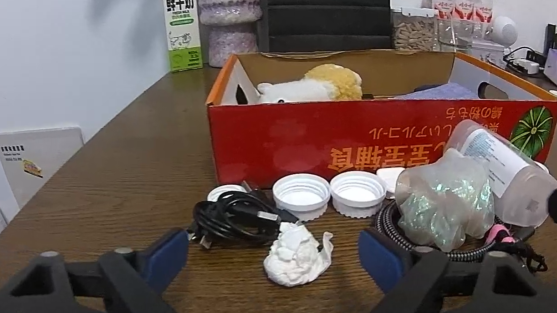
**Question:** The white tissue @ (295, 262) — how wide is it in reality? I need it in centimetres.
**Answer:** 3.5 centimetres

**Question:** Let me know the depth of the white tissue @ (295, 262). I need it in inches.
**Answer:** 7.0 inches

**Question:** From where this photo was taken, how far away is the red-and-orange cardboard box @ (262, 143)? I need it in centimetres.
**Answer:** 24.8 centimetres

